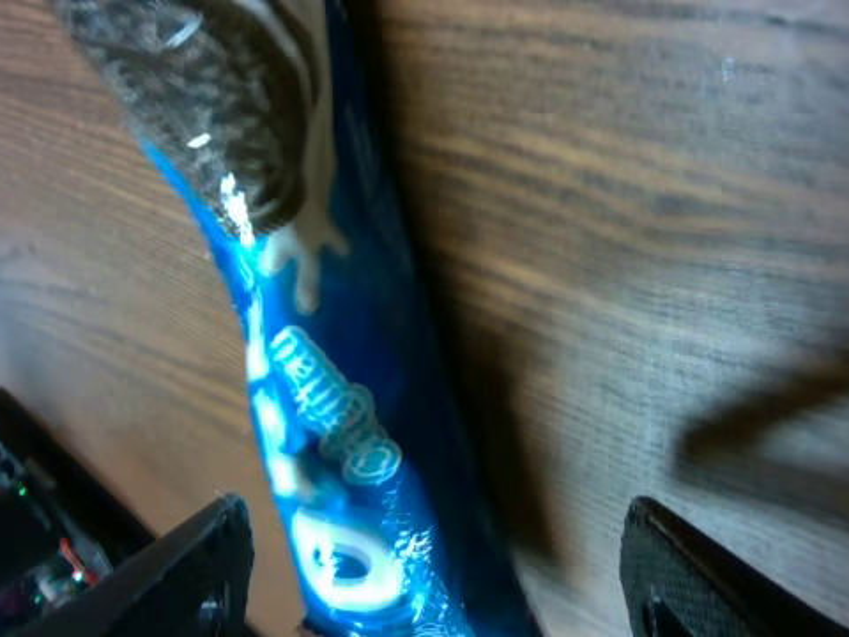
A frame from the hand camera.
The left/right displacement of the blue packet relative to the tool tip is 6 millimeters to the left.
